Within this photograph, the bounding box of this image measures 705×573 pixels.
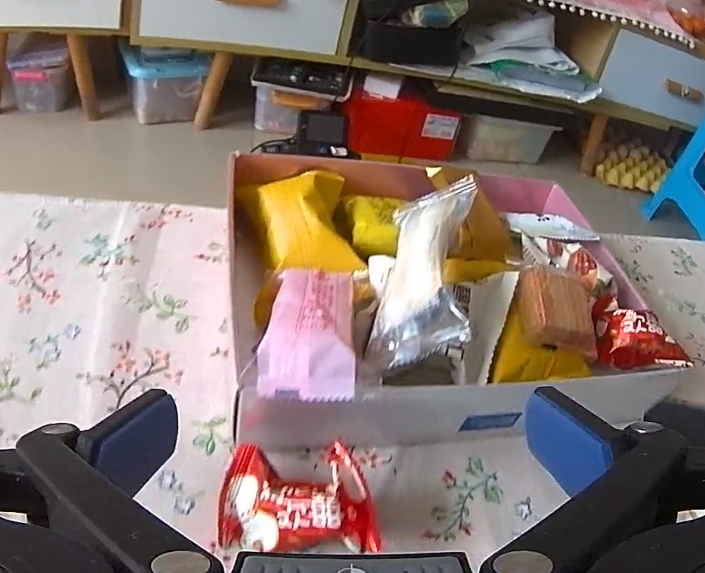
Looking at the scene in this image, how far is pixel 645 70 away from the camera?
3.533ft

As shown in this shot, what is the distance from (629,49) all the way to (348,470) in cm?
114.0

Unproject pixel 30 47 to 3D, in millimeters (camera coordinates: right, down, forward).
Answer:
(-634, -460, 950)

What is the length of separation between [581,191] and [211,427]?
45.77 inches

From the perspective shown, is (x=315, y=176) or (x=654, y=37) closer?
(x=315, y=176)

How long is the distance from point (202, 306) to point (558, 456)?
9.75 inches

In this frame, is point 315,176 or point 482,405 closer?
point 482,405

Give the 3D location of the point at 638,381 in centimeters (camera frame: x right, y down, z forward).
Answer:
(15.6, 5.4, 29.1)

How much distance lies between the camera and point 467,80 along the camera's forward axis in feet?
3.425

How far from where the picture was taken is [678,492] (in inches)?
3.32

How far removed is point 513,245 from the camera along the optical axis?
1.176 ft

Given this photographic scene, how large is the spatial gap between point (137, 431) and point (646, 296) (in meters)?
0.423

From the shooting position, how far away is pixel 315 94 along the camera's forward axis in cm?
102.3

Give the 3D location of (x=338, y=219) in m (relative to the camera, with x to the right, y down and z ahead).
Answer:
(-0.009, -0.044, 0.380)

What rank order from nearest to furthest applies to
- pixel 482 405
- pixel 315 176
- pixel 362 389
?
pixel 362 389 < pixel 482 405 < pixel 315 176

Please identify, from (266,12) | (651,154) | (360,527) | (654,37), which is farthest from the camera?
(651,154)

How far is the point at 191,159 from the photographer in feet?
3.333

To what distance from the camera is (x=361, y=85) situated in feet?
3.566

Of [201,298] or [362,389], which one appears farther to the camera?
[201,298]

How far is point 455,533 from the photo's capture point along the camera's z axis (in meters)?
0.253

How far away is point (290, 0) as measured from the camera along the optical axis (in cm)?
91.1

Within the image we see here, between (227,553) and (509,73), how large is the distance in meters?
1.029

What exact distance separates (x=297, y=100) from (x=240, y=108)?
161 mm
